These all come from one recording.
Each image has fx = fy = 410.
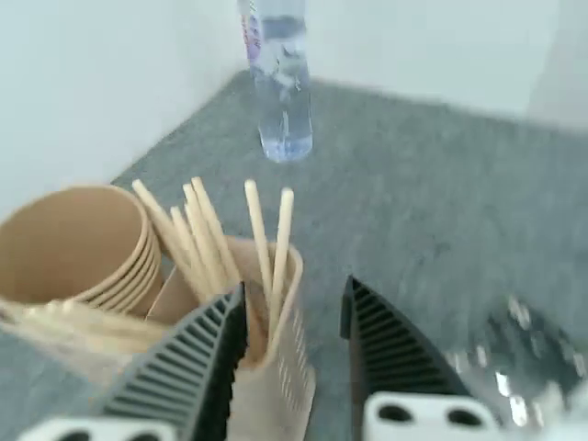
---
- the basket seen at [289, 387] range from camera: 8.9 inches
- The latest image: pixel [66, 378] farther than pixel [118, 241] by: 4.3 inches
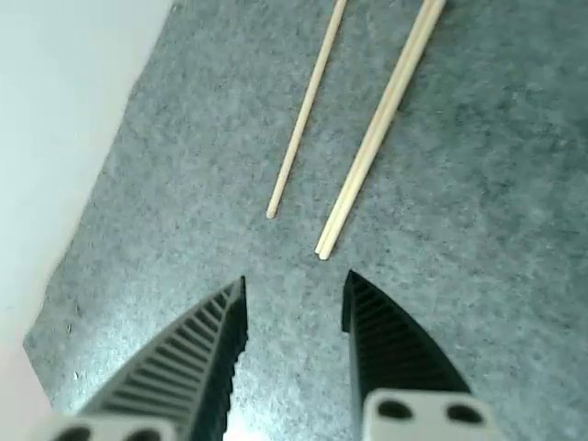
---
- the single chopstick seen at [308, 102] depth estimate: 10.9 inches
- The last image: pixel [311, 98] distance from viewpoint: 10.9 inches
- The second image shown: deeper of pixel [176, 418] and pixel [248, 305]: pixel [248, 305]
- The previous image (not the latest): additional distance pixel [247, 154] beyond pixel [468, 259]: 5.1 inches
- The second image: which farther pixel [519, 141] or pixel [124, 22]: pixel [124, 22]
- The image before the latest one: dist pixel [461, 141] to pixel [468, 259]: 6.5 inches
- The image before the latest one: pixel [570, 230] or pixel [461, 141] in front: pixel [570, 230]
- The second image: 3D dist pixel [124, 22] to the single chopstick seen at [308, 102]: 7.0 inches
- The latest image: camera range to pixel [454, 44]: 8.8 inches
